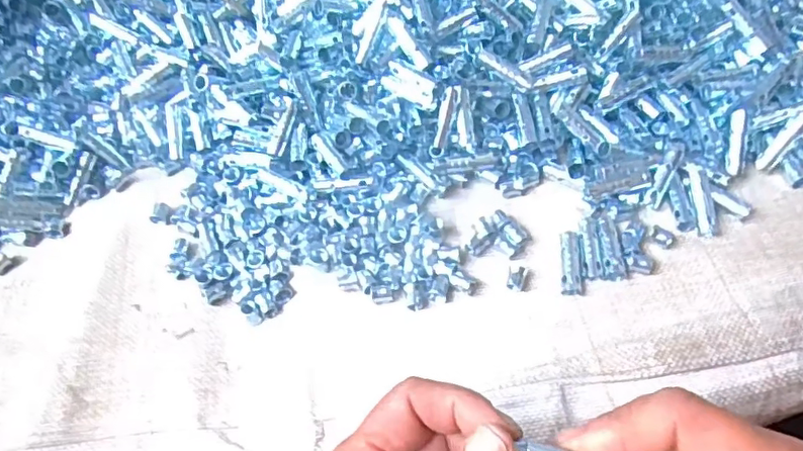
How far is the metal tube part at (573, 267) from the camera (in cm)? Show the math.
Opposite edges: (571, 231), (573, 295)
Actual span ≈ 3.6 cm
Apparent span = √((573 − 571)² + (295 − 231)²) = 64 px
Focal length ≈ 570 px
Distance from the camera = focal length × actual span / apparent span = 570 × 3.6 / 64 = 32.1 cm
